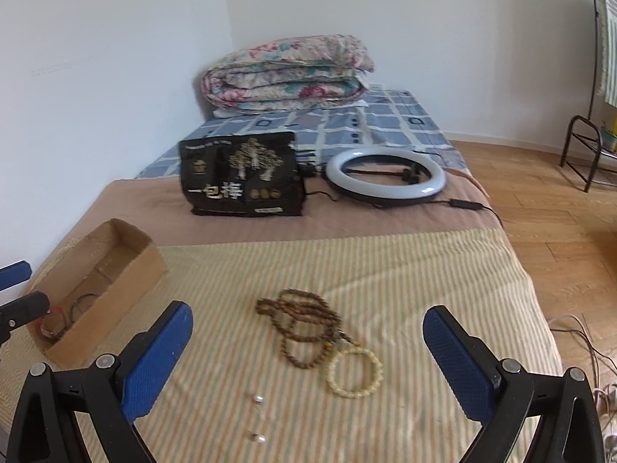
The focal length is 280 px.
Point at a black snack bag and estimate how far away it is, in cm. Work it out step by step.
Location: (238, 174)
Endpoints: (239, 135), (244, 216)
Apparent span = √((244 - 239)² + (216 - 135)²) = 81 px
Actual span ≈ 14.7 cm
Depth = focal length × actual span / apparent span = 280 × 14.7 / 81 = 50.8 cm
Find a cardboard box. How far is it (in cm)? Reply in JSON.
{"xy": [118, 264], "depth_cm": 41.9}
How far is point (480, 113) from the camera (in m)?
1.393
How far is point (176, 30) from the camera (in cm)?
88.5
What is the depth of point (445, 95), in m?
1.392
